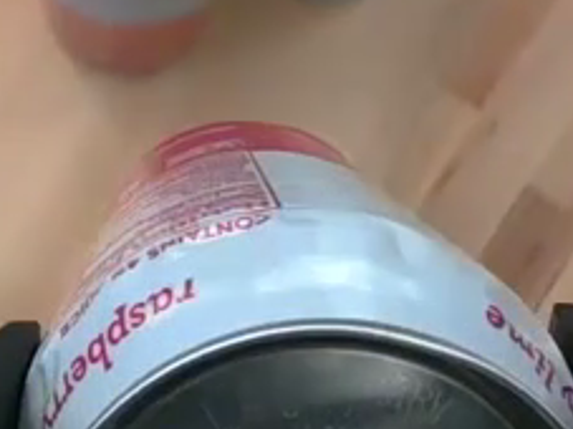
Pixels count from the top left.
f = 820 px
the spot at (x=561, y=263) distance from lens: 0.498 meters
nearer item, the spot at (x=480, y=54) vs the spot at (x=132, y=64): the spot at (x=132, y=64)
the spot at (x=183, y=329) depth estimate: 0.075 meters
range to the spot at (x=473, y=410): 0.077 meters
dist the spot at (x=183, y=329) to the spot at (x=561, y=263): 0.454 meters
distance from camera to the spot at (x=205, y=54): 0.319 meters
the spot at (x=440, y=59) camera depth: 0.338 meters
